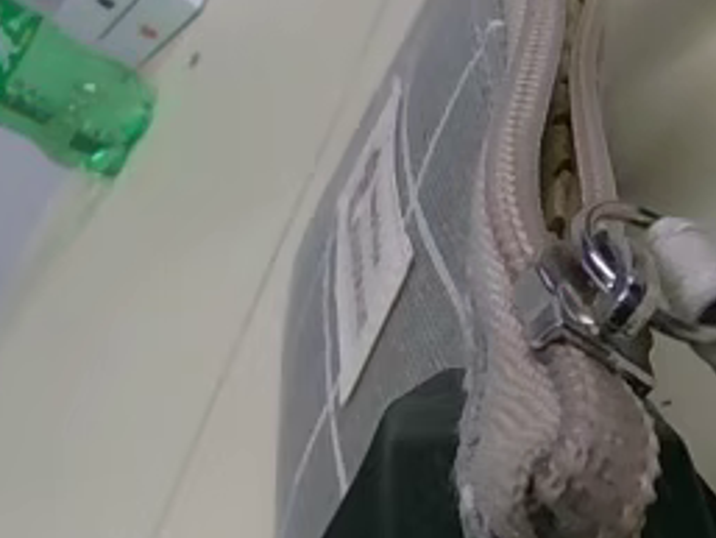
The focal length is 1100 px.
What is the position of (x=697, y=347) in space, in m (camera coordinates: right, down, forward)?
(0.026, 0.006, 0.083)

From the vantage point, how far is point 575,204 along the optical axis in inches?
3.69

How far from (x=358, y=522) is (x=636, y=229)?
0.031 m

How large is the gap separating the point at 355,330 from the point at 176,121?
1.236 feet

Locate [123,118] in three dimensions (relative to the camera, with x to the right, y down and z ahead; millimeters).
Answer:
(-113, -73, 546)

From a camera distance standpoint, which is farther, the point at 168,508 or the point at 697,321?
the point at 168,508

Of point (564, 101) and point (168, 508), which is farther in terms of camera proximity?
point (168, 508)

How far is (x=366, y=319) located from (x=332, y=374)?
0.012 m

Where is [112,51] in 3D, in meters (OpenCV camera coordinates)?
(-0.137, -0.122, 0.630)

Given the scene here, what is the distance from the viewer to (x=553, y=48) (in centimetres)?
11.1

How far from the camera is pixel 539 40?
111mm

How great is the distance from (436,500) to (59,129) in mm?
496

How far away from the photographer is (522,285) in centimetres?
7.9

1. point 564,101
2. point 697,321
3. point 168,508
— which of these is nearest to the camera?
point 697,321

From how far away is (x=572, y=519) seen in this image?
2.44 inches

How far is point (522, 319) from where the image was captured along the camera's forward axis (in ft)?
0.249

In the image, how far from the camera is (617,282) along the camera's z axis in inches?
2.99

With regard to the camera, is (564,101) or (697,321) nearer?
(697,321)

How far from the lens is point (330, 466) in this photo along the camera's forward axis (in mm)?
143

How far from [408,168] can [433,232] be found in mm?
20

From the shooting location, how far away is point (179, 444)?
0.308 metres

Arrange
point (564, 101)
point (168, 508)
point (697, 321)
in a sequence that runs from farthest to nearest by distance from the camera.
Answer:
point (168, 508) > point (564, 101) > point (697, 321)

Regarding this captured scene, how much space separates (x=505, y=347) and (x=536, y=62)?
0.044 metres
